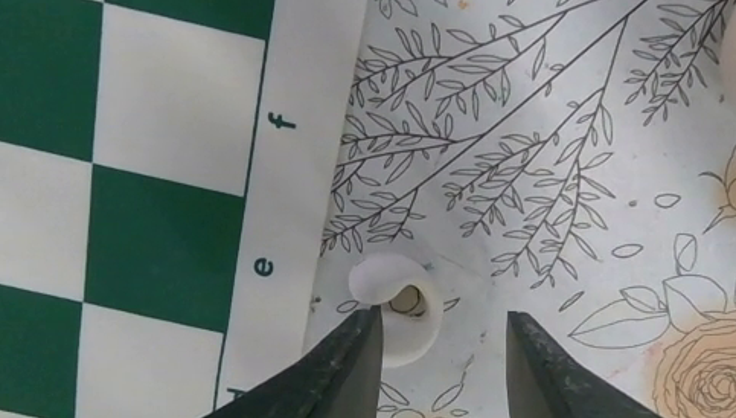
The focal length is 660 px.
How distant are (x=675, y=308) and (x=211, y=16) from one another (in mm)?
132

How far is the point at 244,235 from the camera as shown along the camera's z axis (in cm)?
16.7

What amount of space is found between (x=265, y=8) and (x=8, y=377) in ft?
0.394

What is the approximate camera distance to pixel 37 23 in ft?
0.526

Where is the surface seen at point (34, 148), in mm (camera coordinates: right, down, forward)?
(-79, -14, 168)

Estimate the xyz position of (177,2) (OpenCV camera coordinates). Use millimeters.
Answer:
(-42, -46, 155)

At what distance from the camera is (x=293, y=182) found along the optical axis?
162 mm

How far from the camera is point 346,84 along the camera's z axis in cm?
15.5

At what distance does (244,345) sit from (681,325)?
0.372ft

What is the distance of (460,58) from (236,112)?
54 millimetres

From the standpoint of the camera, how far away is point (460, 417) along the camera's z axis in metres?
0.173

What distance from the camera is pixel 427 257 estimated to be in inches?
6.43

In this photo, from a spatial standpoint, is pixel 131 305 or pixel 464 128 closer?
pixel 464 128

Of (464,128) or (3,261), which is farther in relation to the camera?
(3,261)

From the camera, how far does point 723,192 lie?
150 mm

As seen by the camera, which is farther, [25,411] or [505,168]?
[25,411]

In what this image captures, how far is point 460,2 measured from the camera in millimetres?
148

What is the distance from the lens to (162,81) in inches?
6.30

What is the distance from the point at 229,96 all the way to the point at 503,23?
6.5cm

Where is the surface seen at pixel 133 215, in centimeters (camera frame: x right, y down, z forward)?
(-5.7, 0.2, 16.9)
